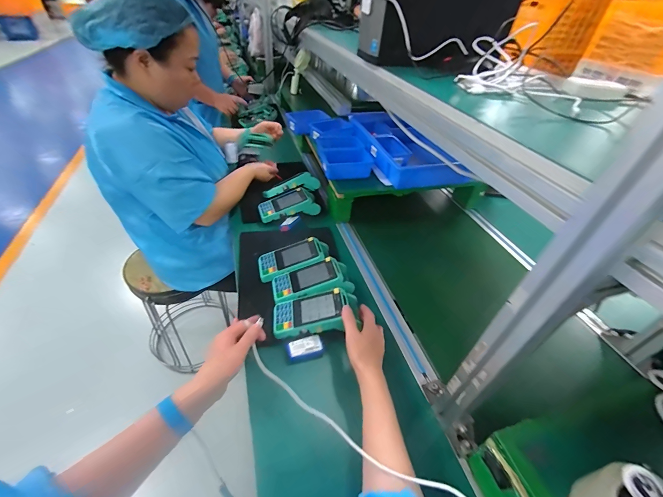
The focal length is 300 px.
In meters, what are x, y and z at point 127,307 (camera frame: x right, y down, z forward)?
(-1.041, 0.299, 1.521)

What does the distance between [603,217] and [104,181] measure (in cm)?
89.1

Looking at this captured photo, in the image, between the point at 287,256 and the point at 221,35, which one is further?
the point at 221,35

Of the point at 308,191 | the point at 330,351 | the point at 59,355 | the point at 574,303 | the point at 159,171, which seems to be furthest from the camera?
the point at 59,355

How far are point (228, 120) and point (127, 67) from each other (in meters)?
0.770

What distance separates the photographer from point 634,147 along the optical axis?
20.5cm

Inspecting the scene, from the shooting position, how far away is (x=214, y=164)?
89.4cm

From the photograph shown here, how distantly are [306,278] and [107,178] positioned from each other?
518mm

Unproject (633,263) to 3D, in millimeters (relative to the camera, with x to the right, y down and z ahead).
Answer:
(249, 13, 247)

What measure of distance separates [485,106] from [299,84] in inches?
44.59

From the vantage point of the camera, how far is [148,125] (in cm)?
68.7

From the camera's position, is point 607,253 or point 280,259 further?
point 280,259

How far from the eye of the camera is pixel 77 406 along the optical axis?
1401mm

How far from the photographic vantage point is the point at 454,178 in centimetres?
85.5

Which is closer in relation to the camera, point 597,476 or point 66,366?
point 597,476

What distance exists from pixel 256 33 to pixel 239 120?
2.394 ft

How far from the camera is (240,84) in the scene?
1469mm

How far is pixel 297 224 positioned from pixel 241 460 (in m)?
0.571

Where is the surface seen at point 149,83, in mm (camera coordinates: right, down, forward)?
(-436, -395, 715)

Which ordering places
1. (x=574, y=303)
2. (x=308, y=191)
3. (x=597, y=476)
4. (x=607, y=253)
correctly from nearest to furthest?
(x=607, y=253) → (x=574, y=303) → (x=597, y=476) → (x=308, y=191)

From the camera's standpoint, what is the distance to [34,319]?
1.361 metres

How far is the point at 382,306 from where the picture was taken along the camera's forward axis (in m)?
0.753

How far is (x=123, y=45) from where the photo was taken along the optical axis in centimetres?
61.1
